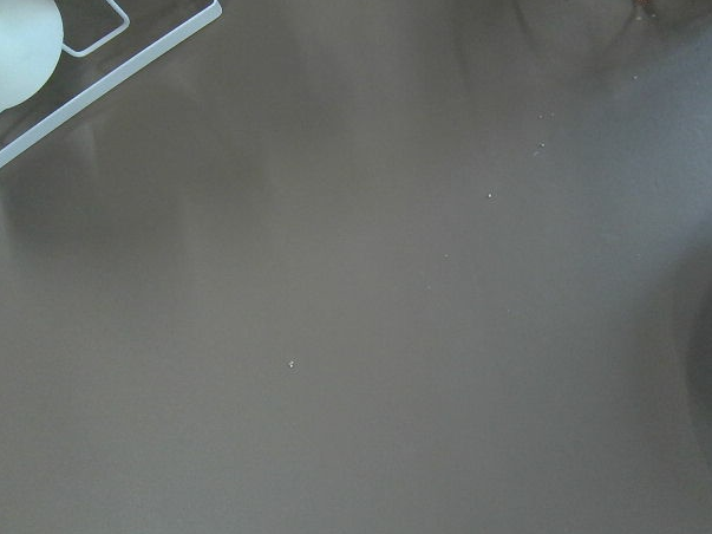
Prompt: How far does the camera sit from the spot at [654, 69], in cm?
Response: About 36.5 centimeters.

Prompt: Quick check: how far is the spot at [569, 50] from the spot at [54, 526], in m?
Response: About 0.465 meters.

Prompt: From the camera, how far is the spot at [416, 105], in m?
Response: About 0.369 meters.

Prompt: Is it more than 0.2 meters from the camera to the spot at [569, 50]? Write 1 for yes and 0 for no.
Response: 1

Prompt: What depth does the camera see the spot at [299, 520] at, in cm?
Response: About 35.5 centimeters.

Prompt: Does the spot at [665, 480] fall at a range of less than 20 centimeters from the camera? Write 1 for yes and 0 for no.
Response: 0

